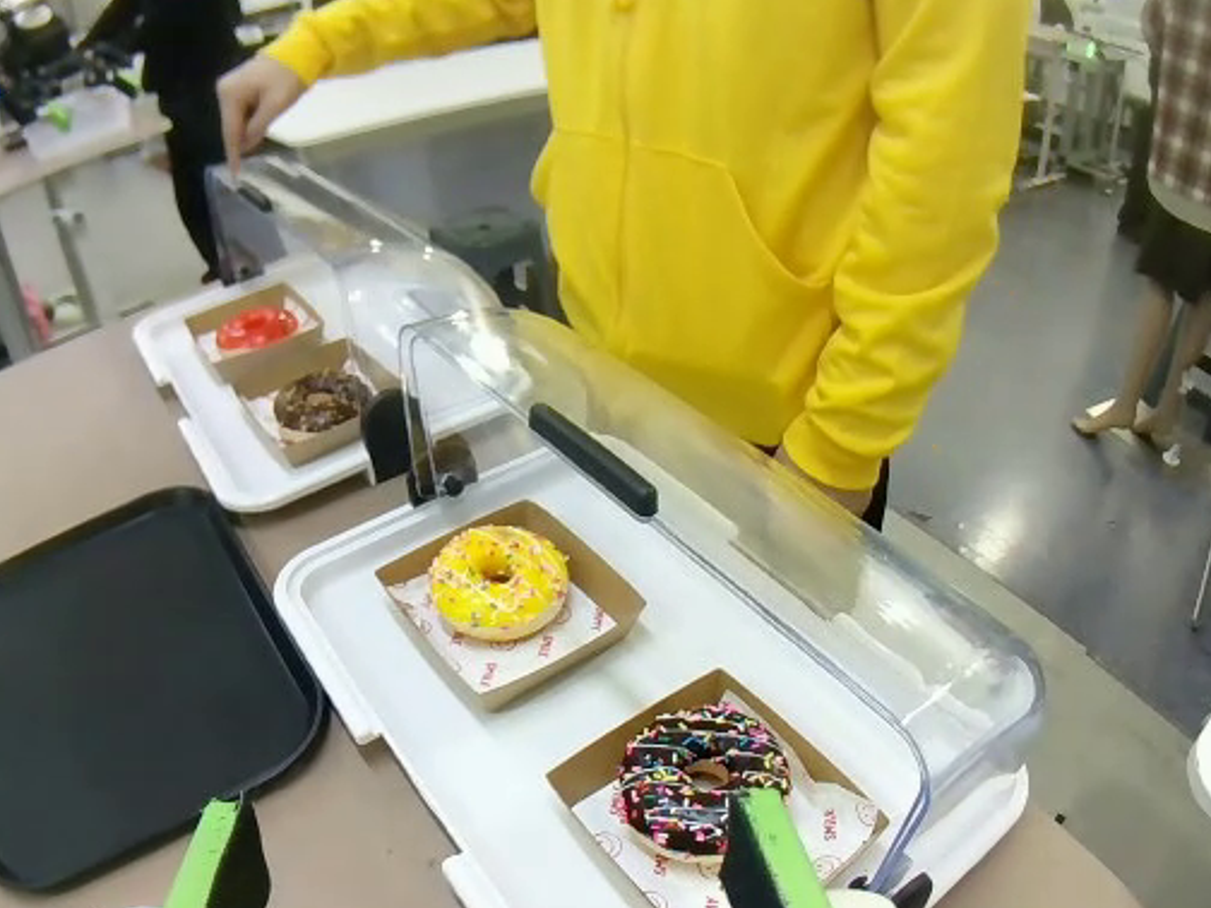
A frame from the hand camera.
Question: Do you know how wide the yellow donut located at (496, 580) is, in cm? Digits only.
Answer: 9.2

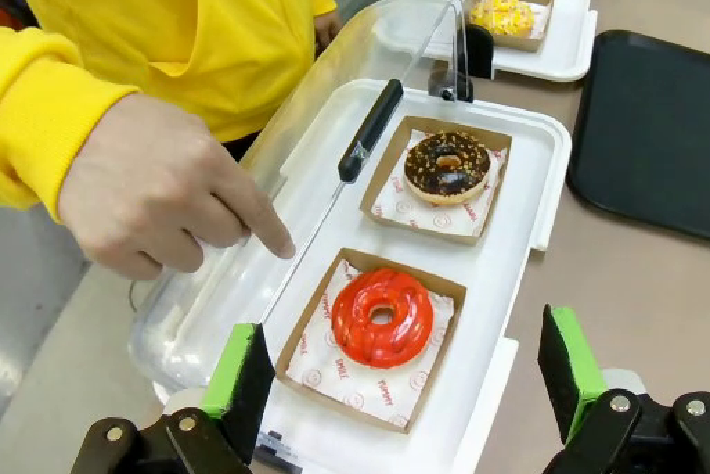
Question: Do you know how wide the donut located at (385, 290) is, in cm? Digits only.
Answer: 8.8

